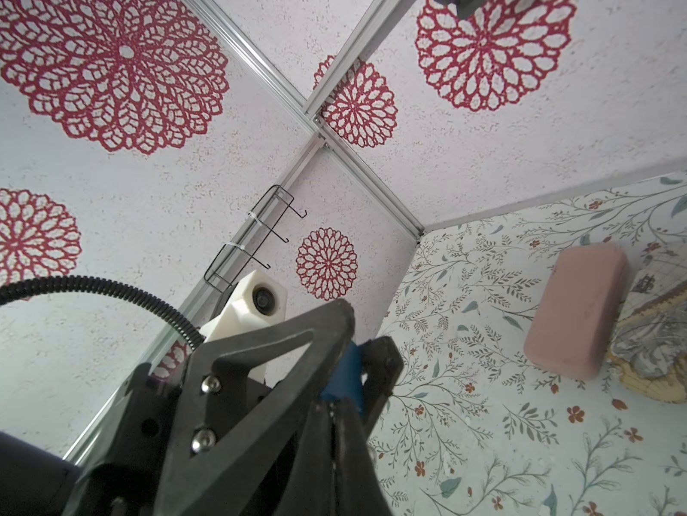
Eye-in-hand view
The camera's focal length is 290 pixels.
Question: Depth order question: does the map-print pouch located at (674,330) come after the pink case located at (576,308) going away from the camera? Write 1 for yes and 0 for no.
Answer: 0

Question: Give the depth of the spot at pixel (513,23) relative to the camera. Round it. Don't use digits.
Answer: Forty centimetres.

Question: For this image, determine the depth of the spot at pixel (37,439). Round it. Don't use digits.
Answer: Forty-four centimetres.

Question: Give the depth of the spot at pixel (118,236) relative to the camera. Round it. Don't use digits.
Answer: Fifty-two centimetres.

